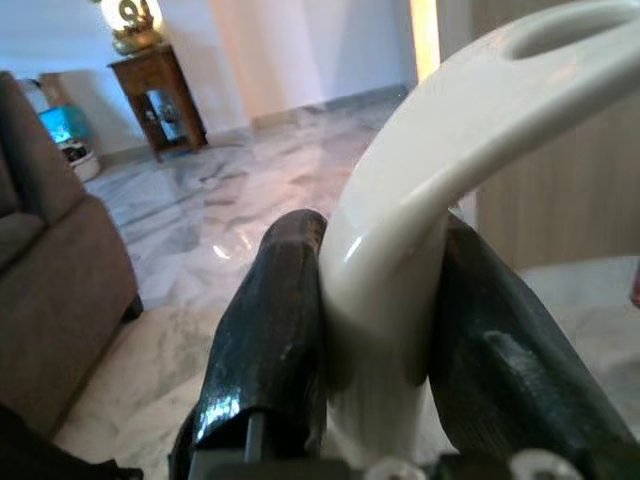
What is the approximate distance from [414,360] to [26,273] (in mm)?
1106

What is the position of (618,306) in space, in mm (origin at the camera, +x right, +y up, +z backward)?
(698, -173, -954)

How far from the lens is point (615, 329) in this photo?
0.916 metres

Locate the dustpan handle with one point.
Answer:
(420,190)

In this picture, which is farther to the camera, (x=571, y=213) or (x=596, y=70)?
(x=571, y=213)

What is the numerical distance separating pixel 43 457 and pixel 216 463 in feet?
3.355

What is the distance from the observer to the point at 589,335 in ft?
3.018

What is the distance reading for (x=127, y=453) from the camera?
3.176 feet

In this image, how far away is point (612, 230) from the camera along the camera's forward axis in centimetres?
102.2

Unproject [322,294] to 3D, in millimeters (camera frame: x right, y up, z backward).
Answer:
(0, -10, -67)

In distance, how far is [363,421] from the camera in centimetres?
8.1

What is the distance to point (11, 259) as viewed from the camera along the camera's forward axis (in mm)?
907

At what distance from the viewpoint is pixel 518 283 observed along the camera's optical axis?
0.216ft

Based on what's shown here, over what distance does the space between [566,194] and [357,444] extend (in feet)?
3.518

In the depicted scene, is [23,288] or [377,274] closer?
[377,274]

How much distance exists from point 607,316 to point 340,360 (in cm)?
110.8

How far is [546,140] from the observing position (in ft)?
0.245
